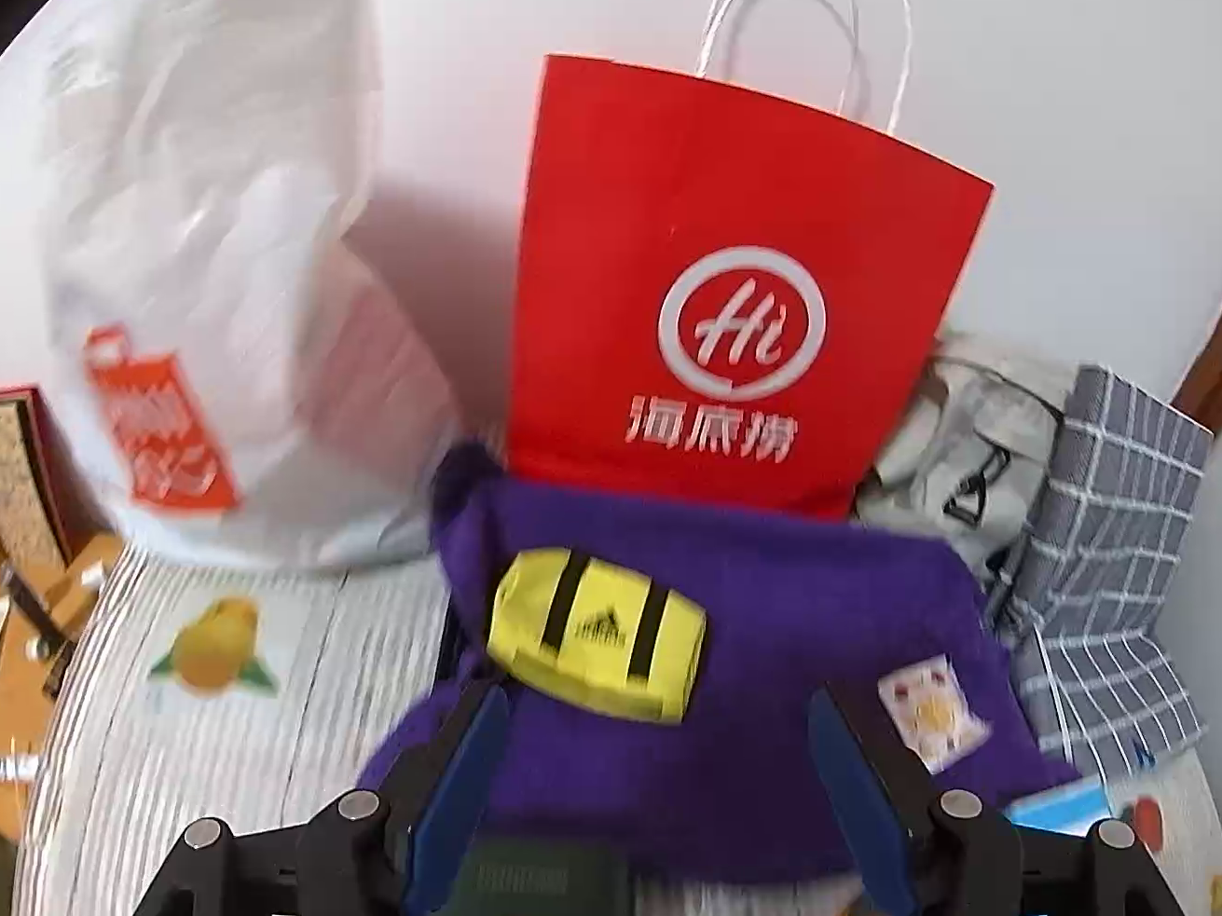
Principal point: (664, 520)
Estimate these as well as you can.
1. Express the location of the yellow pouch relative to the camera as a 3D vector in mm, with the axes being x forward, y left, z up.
[291, 32, -49]
